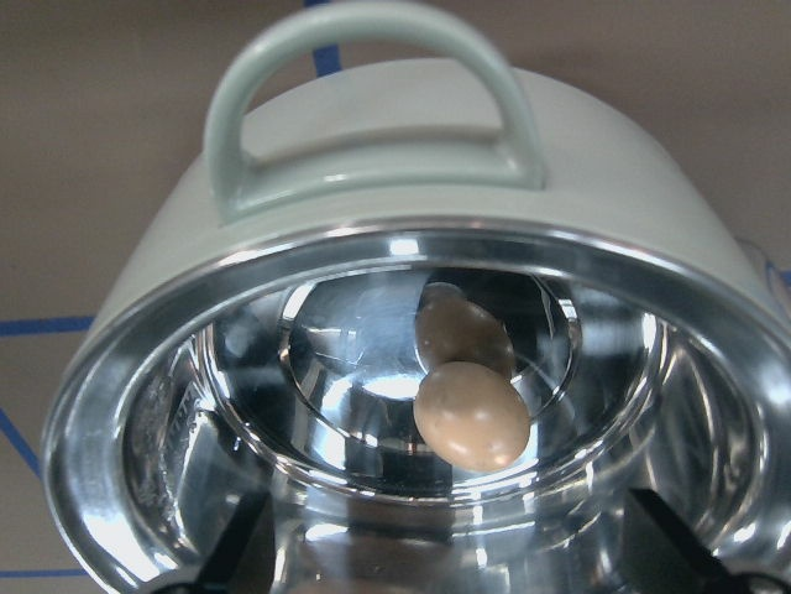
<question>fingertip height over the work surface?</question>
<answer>Around 6.3 inches</answer>
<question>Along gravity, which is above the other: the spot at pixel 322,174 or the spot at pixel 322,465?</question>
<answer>The spot at pixel 322,174</answer>
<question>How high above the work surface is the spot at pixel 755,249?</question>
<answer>Around 0.0 inches</answer>
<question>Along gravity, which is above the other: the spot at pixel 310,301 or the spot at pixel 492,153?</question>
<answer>The spot at pixel 492,153</answer>
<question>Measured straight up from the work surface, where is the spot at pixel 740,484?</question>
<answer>Around 5.1 inches</answer>
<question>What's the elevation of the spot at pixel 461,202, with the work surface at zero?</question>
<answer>Around 5.1 inches</answer>
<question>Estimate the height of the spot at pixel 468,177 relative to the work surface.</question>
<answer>Around 4.8 inches</answer>
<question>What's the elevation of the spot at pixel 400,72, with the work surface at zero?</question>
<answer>Around 2.2 inches</answer>
